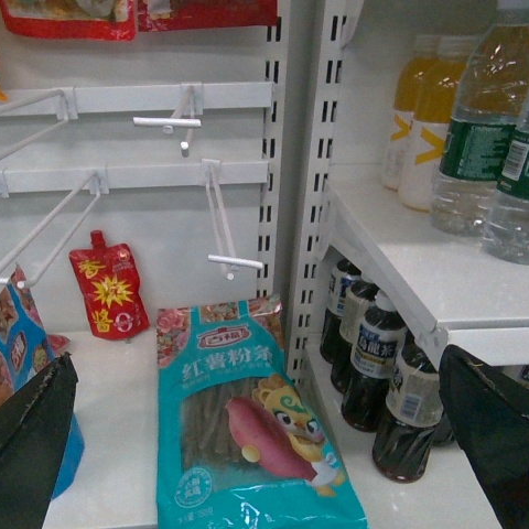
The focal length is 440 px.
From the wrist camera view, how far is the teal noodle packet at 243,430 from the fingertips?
The gap is 41.7 centimeters.
